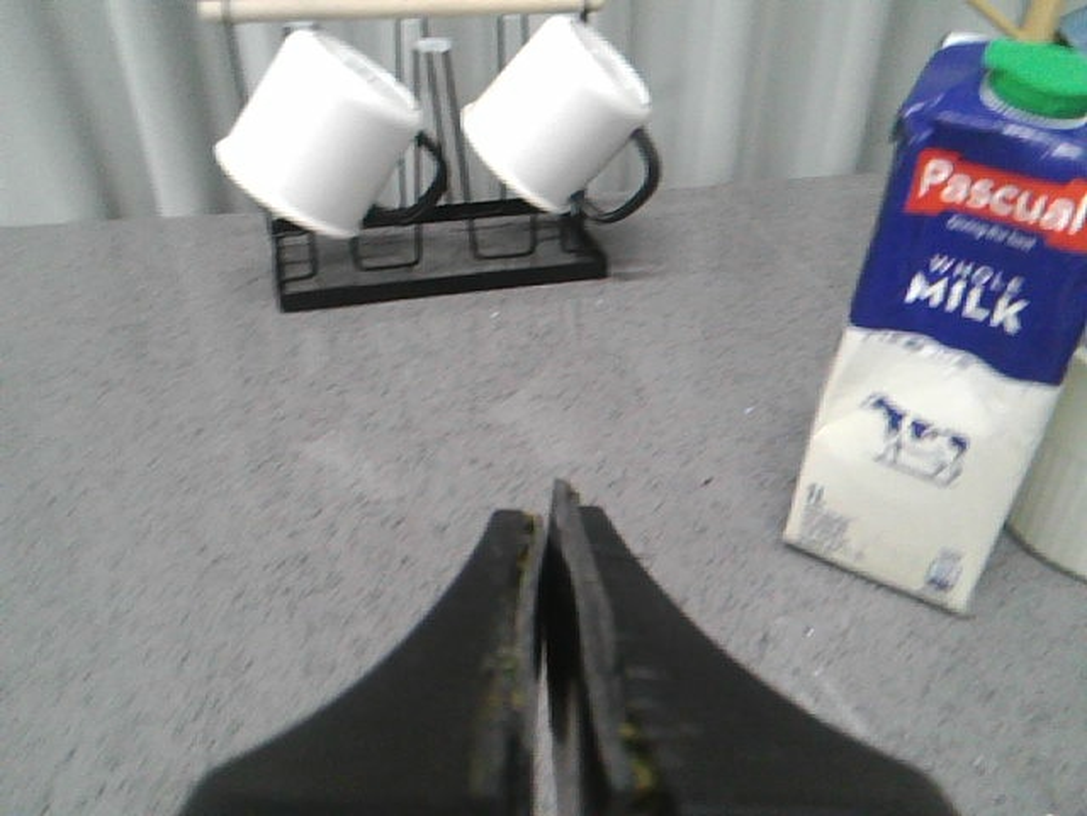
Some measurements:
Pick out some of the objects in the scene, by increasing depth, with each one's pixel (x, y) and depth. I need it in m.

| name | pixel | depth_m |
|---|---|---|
| blue and white milk carton | [968, 310] | 0.270 |
| white mug | [325, 128] | 0.451 |
| white mug | [557, 113] | 0.482 |
| black wire rack | [467, 242] | 0.620 |

